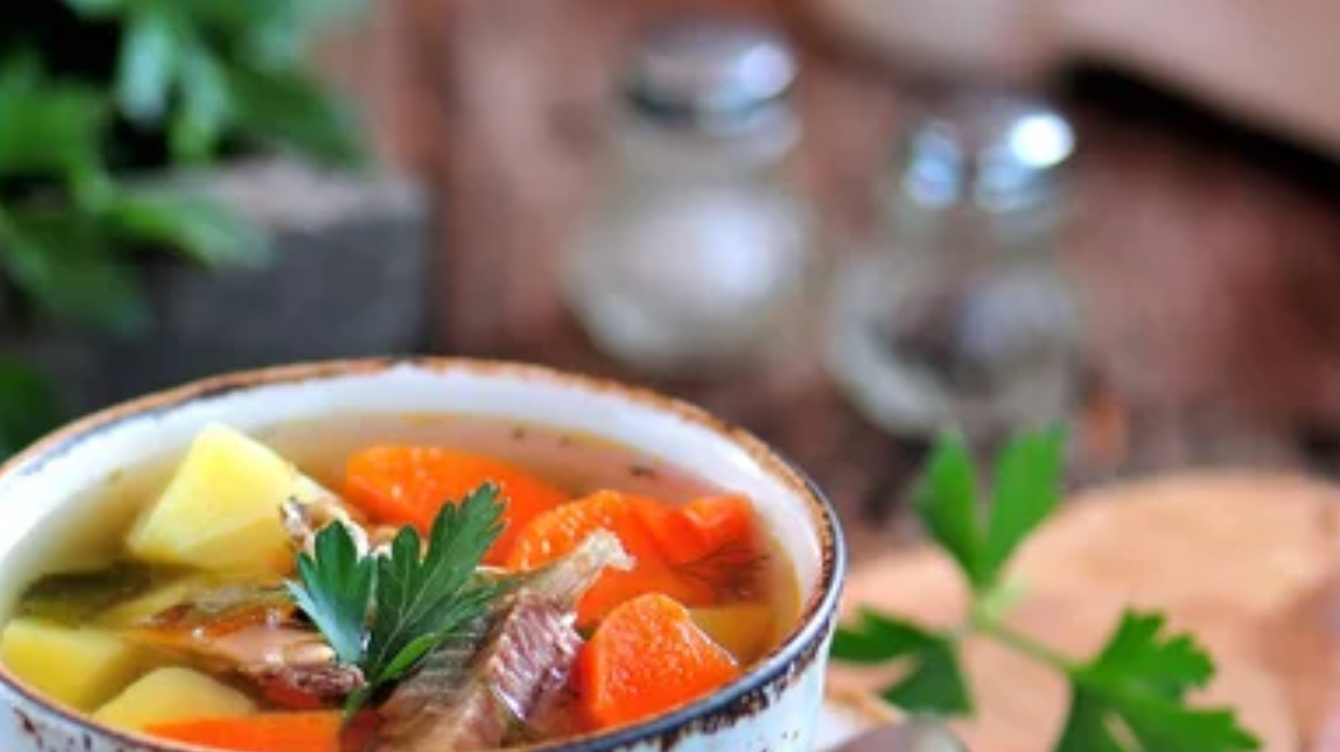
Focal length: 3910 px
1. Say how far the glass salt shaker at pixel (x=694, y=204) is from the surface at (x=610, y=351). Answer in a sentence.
Measured point to point, the glass salt shaker at pixel (x=694, y=204) and the surface at (x=610, y=351) are 37 mm apart.
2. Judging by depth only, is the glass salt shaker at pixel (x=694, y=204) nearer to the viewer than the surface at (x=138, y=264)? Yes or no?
No.
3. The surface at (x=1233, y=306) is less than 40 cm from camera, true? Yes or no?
No.
